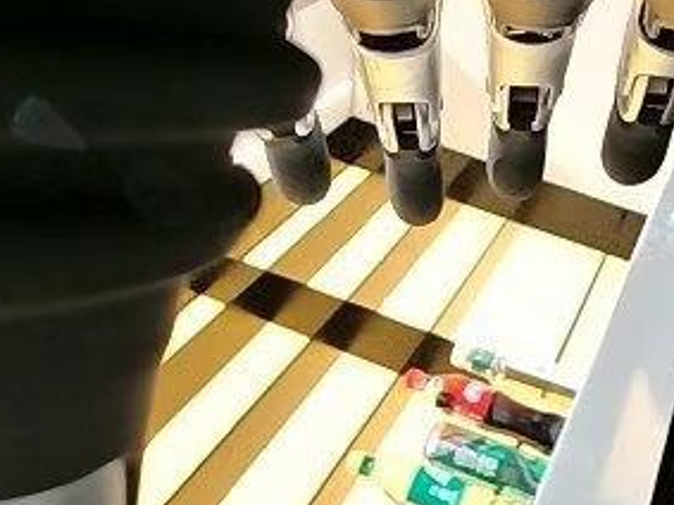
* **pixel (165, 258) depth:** 0.066 m
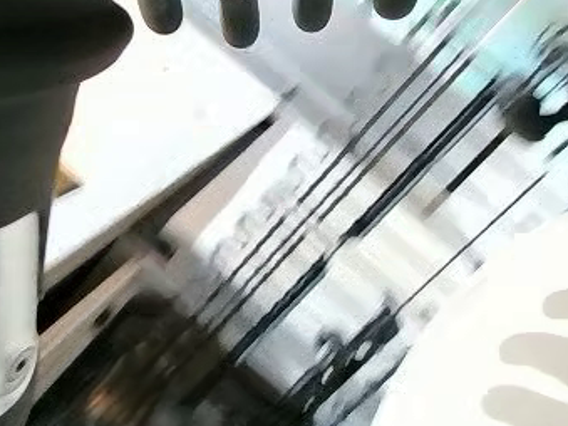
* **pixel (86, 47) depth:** 0.075 m
